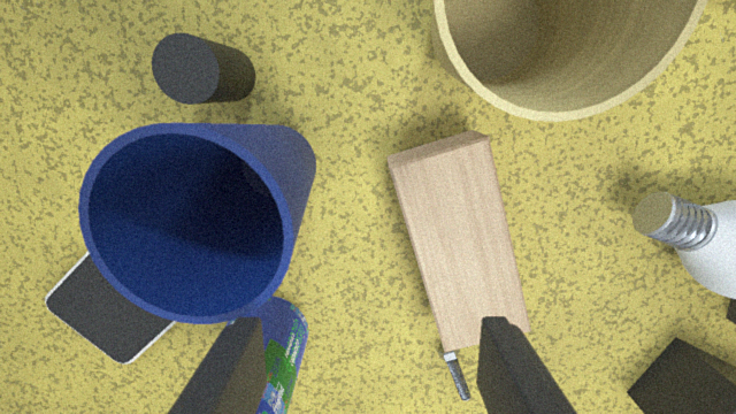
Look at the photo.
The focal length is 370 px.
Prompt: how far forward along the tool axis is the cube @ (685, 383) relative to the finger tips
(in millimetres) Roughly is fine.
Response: 103 millimetres.

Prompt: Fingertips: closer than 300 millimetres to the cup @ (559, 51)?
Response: Yep.

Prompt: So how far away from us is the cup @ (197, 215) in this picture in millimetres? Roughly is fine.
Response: 170 millimetres.

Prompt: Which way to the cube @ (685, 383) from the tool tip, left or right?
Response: Right.

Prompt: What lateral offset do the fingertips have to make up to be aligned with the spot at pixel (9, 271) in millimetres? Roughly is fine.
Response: 242 millimetres to the left.

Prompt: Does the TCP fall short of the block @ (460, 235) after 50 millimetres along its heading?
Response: Yep.

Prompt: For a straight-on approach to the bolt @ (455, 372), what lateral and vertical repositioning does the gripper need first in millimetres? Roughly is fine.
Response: 58 millimetres to the right / 105 millimetres down.

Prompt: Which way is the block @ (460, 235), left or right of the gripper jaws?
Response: Right.

